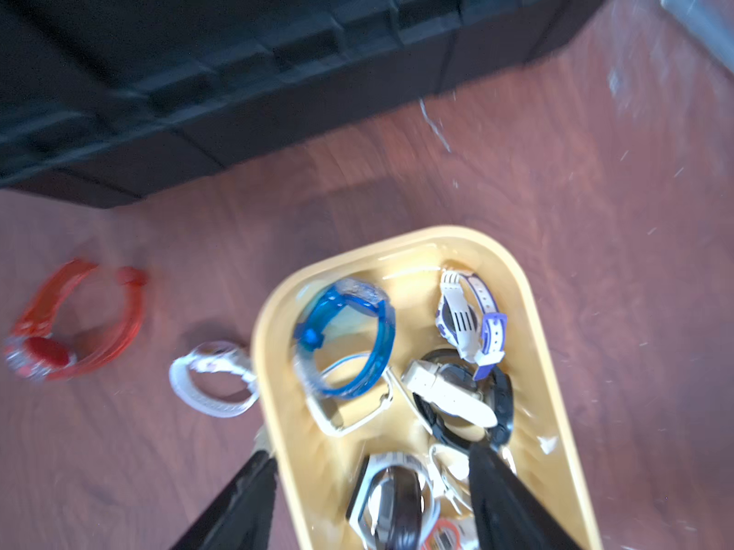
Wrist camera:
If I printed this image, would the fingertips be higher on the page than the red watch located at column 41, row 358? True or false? False.
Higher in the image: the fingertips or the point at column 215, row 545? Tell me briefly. In the image, the fingertips appear higher than the point at column 215, row 545.
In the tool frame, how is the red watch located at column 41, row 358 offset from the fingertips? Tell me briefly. Shift 24.9 centimetres left, 6.2 centimetres down and 11.6 centimetres forward.
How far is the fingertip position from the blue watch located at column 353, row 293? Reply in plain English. About 13.2 centimetres from the blue watch located at column 353, row 293.
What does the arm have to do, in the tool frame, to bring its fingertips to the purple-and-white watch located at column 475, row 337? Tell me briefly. You'd move 6.7 centimetres right, 4.0 centimetres down and 10.9 centimetres forward.
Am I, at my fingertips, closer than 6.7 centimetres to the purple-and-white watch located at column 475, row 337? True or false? false
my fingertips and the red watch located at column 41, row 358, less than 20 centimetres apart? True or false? false
